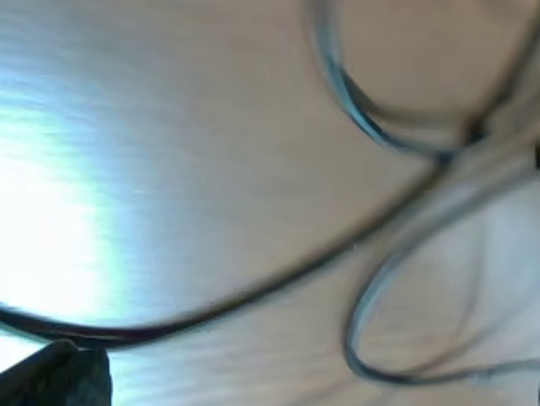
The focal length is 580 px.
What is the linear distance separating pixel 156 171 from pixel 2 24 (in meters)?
0.058

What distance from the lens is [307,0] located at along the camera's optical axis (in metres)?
0.167

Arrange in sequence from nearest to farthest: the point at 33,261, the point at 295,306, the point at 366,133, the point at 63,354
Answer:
the point at 63,354 < the point at 33,261 < the point at 366,133 < the point at 295,306

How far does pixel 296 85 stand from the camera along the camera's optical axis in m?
0.182

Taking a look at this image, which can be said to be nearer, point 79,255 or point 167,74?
point 167,74

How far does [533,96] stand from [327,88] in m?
0.106

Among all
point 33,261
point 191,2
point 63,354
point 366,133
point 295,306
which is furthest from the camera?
point 295,306

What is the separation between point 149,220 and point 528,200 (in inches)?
7.44

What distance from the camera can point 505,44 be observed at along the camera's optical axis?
0.212 meters

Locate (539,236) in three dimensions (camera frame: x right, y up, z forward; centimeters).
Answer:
(14.6, -1.8, 30.3)

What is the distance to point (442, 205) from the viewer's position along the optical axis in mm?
250

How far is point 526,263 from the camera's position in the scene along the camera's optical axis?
1.026 ft

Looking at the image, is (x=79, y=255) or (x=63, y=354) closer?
(x=63, y=354)

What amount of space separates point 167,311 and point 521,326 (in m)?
0.241

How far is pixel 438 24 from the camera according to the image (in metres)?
0.193

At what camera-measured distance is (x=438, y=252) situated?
26.8cm

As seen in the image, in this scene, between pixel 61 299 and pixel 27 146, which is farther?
pixel 61 299

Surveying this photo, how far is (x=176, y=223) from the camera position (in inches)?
7.56

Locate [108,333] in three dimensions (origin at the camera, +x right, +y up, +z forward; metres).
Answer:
(-0.054, -0.044, 0.206)

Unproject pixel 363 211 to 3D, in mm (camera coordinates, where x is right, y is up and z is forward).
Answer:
(37, -3, 229)

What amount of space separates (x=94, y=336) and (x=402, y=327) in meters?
0.152

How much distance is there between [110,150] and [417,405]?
0.259 metres

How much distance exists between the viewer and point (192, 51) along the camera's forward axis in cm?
16.1
